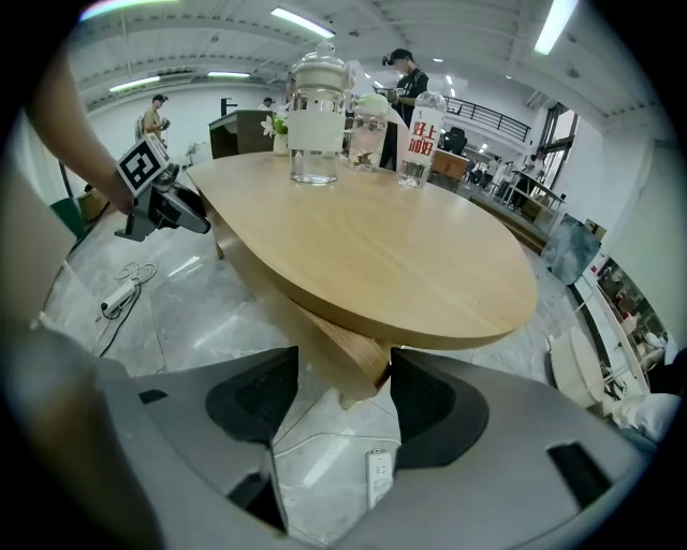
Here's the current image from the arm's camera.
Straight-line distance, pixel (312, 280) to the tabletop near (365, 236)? ~0.058 m
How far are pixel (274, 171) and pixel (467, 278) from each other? ~0.343 m
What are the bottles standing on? A light wooden table
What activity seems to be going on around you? Someone using hand-held grippers near a table
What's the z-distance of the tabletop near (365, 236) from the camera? ~0.118 m
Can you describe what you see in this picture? A fisheye view from a gripper shows a rounded wooden table with clear bottles on it, another gripper held by an arm at the left, and people in a large bright room behind.
